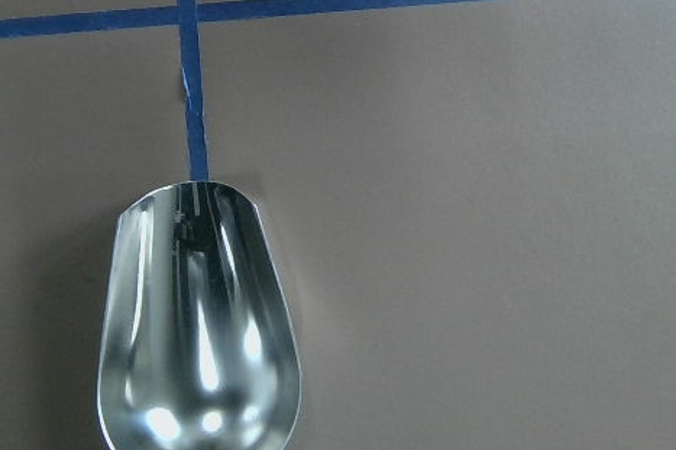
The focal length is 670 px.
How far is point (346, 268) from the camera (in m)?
0.36
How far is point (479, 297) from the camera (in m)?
0.36
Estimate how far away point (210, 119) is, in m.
0.36
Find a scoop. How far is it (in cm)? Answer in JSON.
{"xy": [199, 372], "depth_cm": 33.4}
